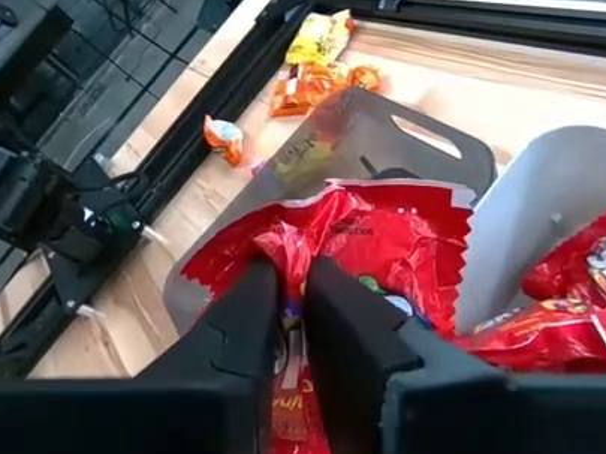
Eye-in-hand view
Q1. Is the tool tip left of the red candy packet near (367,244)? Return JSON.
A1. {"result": true}

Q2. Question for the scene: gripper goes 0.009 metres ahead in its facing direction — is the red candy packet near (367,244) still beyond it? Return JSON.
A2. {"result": true}

